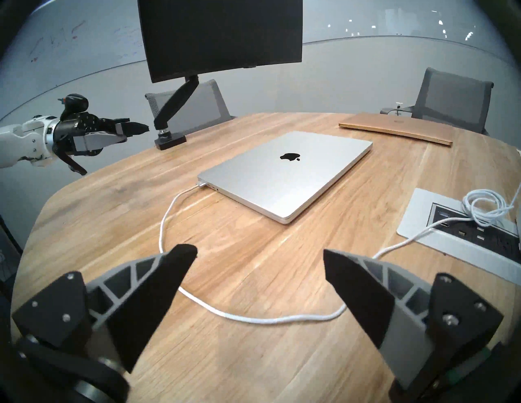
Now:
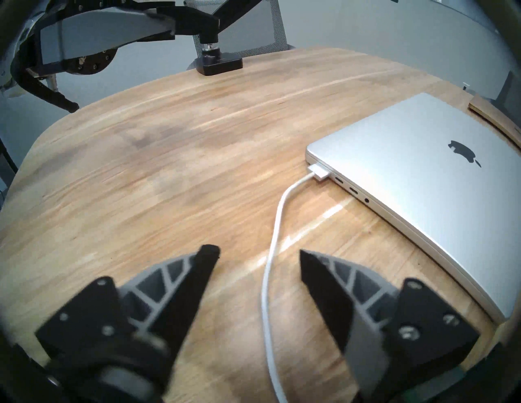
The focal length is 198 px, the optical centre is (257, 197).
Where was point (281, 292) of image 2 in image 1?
[171, 226]
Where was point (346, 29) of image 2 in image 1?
[288, 89]
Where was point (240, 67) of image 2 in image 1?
[184, 141]
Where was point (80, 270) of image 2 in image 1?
[88, 240]
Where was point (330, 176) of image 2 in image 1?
[206, 185]
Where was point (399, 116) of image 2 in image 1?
[258, 150]
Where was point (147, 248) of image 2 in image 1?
[120, 226]
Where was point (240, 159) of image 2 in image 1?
[168, 188]
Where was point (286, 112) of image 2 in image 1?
[201, 162]
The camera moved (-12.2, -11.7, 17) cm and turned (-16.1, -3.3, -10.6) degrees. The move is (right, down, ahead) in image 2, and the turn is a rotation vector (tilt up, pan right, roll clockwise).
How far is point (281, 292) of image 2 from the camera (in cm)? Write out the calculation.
Same point in image 1: (171, 226)
Lens distortion: small
Without the rotation = (171, 226) rotated by (16.1, 3.3, 10.6) degrees = (185, 155)
Disparity in y = 155 - 292 = -137 px
Pixels from centre = 155 - 197 = -42 px
Depth = (focal length * move down - pixels from centre * move ahead) / disparity = (198 * (-11.7) - (-42) * 17) / (-137) = (-2316.6 - (-714)) / (-137) = -1602.6 / (-137) = 11.7 cm
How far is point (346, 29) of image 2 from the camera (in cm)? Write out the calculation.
Same point in image 1: (288, 89)
Lens distortion: too large to triangulate
Depth by eye ~ 187.3 cm
